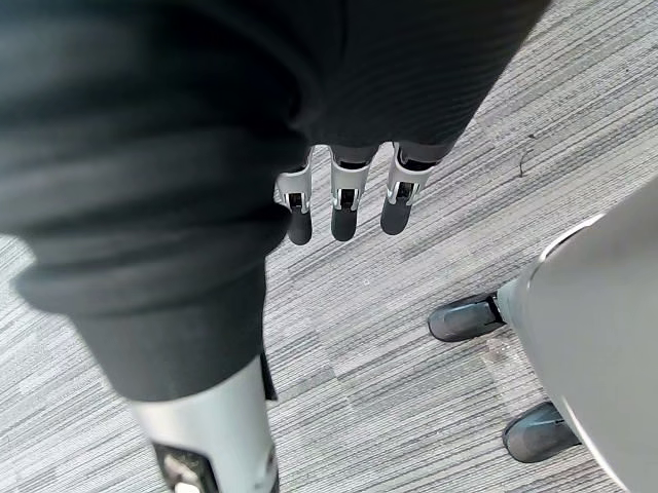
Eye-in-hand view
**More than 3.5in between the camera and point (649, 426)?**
Yes.

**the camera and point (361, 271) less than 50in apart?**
Yes.

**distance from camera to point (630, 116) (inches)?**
19.7in.

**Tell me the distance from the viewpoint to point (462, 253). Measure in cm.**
54.3cm.

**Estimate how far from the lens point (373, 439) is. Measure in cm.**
58.1cm.

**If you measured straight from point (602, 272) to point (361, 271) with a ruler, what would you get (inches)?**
18.5in.

